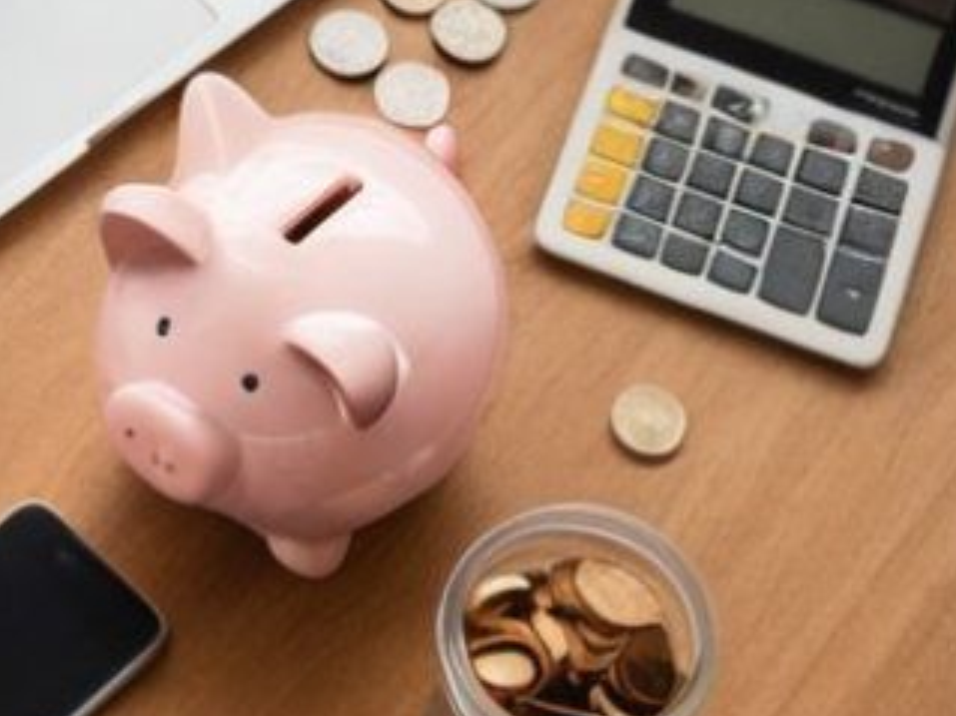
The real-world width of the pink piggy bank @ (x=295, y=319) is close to 127 mm.
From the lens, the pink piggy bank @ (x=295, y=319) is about 1197 mm away.
